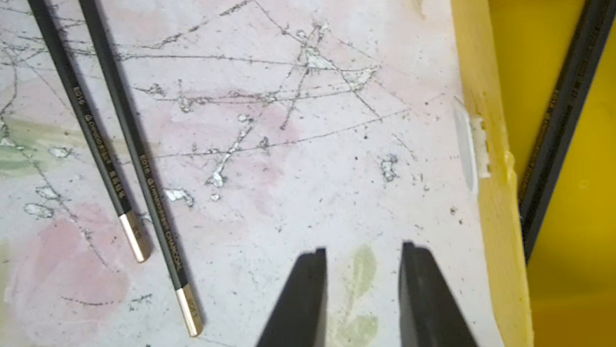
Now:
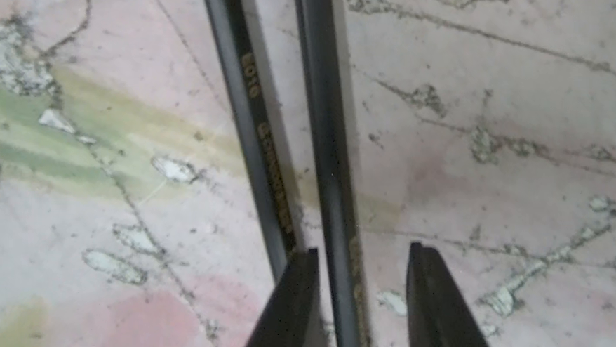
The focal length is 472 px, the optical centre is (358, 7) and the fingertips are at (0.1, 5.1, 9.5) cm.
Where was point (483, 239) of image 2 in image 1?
[198, 149]
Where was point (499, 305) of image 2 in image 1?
[216, 182]
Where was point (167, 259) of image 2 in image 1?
[61, 199]
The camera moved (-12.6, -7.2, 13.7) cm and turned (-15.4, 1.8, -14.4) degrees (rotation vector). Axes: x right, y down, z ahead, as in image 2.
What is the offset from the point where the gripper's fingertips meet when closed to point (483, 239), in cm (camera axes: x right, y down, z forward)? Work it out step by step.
In image 1: (198, 149)
Lens distortion: small
Without the rotation = (198, 149) rotated by (15.4, -1.8, 14.4) degrees = (173, -24)
Parallax in x = 173 - 483 = -310 px
Pixels from centre = 173 - 358 = -185 px
Depth = (focal length · move right - pixels from centre · move ahead) / parallax = (472 · (-12.6) - (-185) · 13.7) / (-310) = (-5947.2 - (-2534.5)) / (-310) = -3412.7 / (-310) = 11.0 cm
Right of the camera ≈ 2.9 cm
Down from the camera ≈ 5.0 cm
From the fingertips = (right, down, depth) - fingertips = (2.9, 5.0, 11.0) - (0.1, 5.1, 9.5) = (2.8, -0.1, 1.5) cm
Would the fingertips close on that exact spot? maybe
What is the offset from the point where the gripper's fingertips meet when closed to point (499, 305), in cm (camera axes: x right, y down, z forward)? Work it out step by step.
In image 1: (216, 182)
Lens distortion: small
Without the rotation = (216, 182) rotated by (15.4, -1.8, 14.4) degrees = (185, 10)
Parallax in x = 185 - 499 = -314 px
Pixels from centre = 185 - 358 = -173 px
Depth = (focal length · move right - pixels from centre · move ahead) / parallax = (472 · (-12.6) - (-173) · 13.7) / (-314) = (-5947.2 - (-2370.1)) / (-314) = -3577.1 / (-314) = 11.4 cm
Right of the camera ≈ 3.4 cm
Down from the camera ≈ 6.7 cm
From the fingertips = (right, down, depth) - fingertips = (3.4, 6.7, 11.4) - (0.1, 5.1, 9.5) = (3.3, 1.6, 1.9) cm
Would the fingertips close on that exact spot? no
